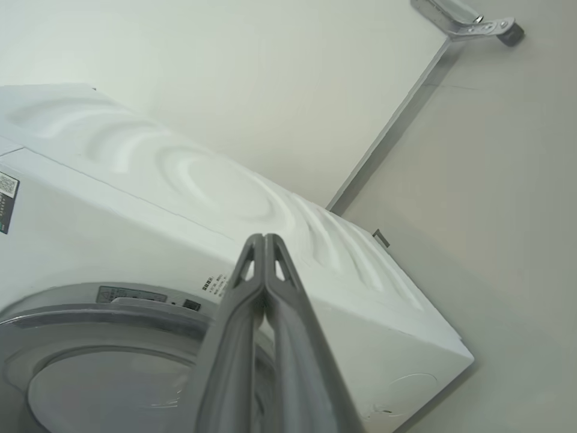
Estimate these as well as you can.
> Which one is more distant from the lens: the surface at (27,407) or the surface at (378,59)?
the surface at (378,59)
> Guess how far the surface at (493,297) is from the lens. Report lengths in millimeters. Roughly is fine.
496 millimeters
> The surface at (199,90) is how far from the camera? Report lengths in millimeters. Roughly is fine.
785 millimeters
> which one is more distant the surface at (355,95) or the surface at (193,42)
the surface at (355,95)
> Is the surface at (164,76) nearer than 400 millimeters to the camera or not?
no
